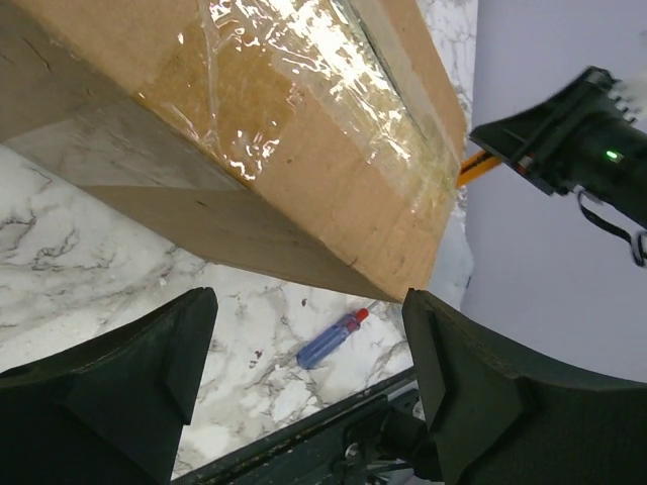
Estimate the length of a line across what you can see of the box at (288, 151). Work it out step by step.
Physical size ≈ 26.3 cm
Opposite edges: (18, 151), (462, 151)
Size in the image = 462 - 18 = 444 px
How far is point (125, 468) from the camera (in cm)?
8.4
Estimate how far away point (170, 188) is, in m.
0.173
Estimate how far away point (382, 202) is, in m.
0.179
